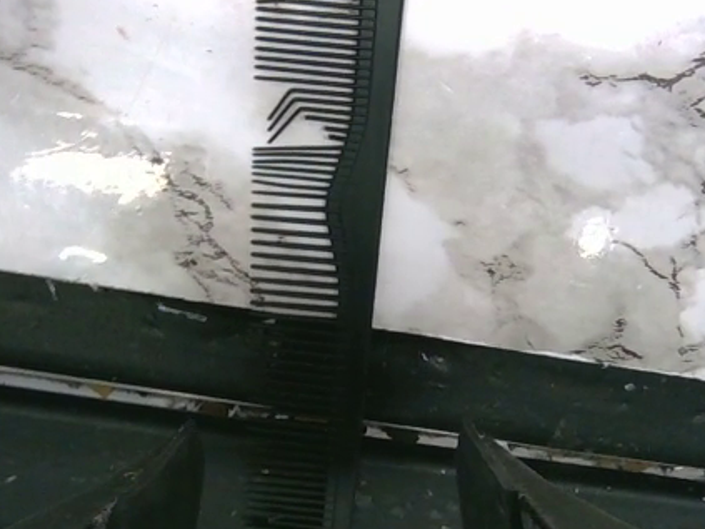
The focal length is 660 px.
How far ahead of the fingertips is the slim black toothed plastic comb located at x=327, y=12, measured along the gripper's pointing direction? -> 49 mm
